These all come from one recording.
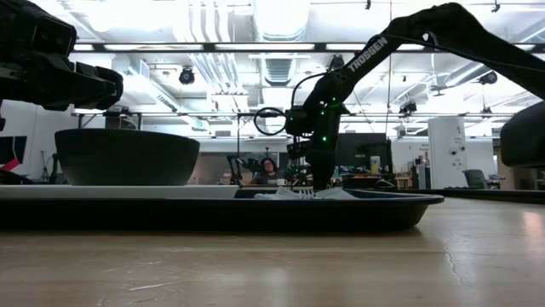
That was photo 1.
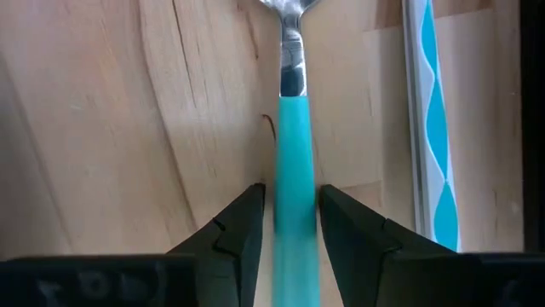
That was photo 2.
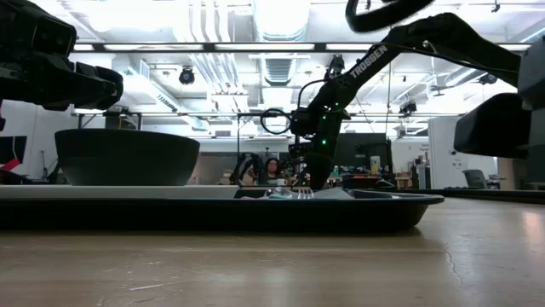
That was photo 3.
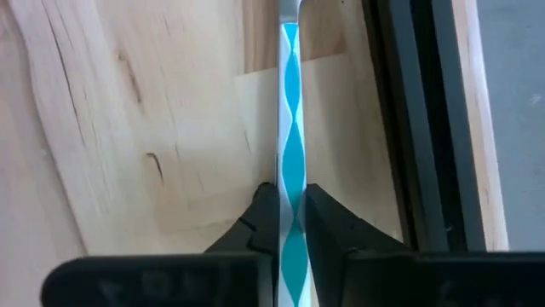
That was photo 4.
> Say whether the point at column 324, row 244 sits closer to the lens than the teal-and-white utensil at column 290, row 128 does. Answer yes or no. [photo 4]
yes
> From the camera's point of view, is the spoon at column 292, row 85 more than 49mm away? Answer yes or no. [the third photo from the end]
yes
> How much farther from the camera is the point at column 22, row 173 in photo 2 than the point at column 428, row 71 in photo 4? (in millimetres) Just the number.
25
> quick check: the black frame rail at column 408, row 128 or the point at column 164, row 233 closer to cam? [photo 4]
black frame rail at column 408, row 128
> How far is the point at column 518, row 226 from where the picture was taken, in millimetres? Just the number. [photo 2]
99
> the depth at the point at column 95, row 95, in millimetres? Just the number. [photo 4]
109
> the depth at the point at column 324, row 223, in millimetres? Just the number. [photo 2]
96
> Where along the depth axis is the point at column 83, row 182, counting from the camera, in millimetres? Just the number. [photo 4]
113
